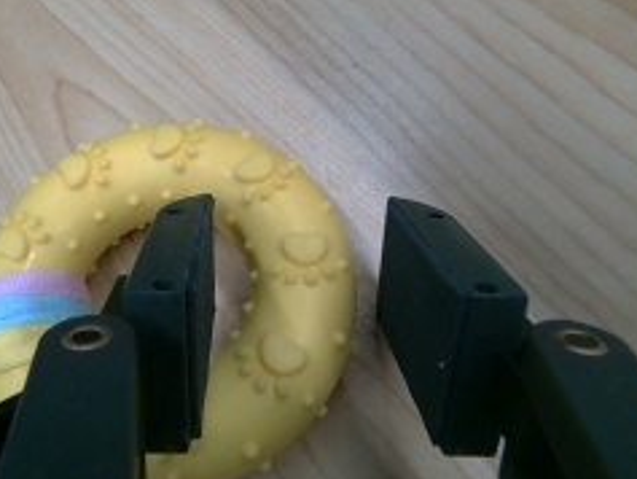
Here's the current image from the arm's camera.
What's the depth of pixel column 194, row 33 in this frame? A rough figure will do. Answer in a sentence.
Pixel column 194, row 33 sits 14 centimetres from the camera.
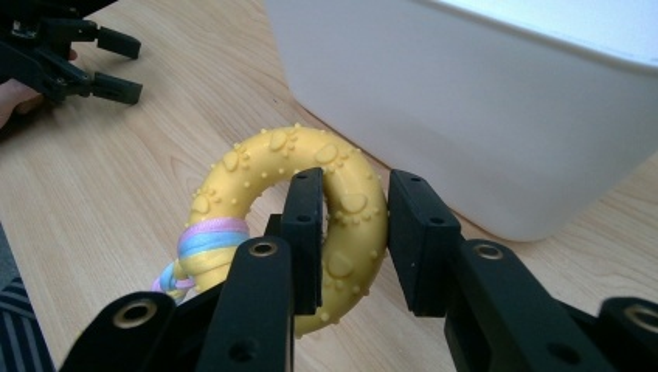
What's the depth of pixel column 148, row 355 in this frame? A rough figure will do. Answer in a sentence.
Pixel column 148, row 355 sits 5 centimetres from the camera.
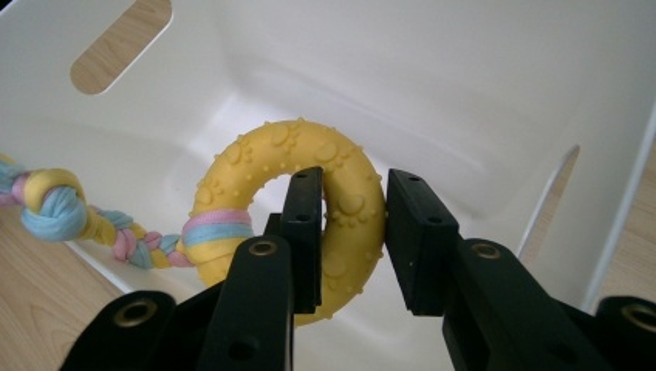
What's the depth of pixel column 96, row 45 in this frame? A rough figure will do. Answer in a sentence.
Pixel column 96, row 45 sits 37 centimetres from the camera.
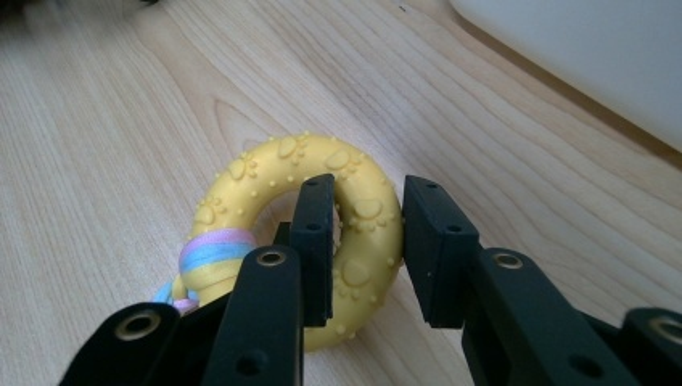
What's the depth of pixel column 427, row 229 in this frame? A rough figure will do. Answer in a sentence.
Pixel column 427, row 229 sits 8 centimetres from the camera.
